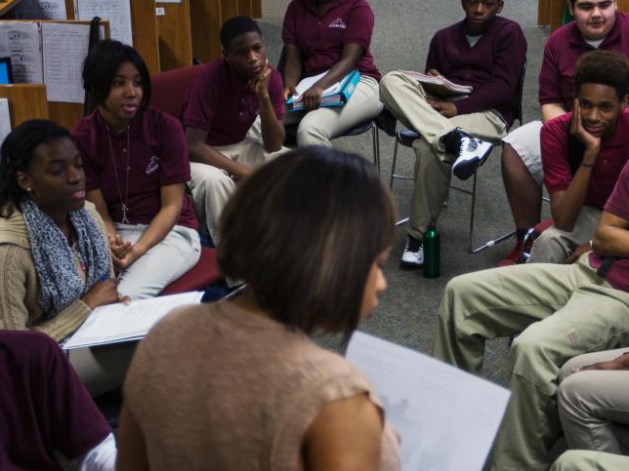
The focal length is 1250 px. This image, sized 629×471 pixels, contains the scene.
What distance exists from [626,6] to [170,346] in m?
4.36

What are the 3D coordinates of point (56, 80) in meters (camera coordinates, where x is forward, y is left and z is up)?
(4.45, 0.90, 0.54)

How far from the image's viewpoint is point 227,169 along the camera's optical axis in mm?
4385

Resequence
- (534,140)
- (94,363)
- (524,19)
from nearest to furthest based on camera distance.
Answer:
1. (94,363)
2. (534,140)
3. (524,19)

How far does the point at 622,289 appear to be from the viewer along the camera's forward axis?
10.4 feet

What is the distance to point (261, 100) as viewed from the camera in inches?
175

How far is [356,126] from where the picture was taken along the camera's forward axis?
5.02 metres

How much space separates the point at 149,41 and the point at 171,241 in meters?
1.63

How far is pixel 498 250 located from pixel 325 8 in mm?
1301

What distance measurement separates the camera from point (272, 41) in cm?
821

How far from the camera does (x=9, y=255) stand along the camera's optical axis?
9.50 feet

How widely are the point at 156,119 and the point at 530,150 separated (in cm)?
136

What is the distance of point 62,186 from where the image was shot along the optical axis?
2987mm

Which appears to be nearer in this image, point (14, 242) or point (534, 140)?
point (14, 242)

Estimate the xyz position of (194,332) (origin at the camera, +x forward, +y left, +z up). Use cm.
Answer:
(131, 13, -10)

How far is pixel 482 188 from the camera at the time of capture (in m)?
5.54

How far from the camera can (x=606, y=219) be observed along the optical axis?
3.23 meters

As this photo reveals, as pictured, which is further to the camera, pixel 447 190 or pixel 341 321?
pixel 447 190

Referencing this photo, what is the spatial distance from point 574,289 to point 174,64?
2861 mm

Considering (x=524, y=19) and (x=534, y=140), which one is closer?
(x=534, y=140)

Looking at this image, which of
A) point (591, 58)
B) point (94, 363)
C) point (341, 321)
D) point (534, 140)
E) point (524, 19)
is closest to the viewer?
point (341, 321)

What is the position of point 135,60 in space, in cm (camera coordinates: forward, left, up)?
(370, 52, 51)

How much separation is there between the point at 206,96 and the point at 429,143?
826 millimetres
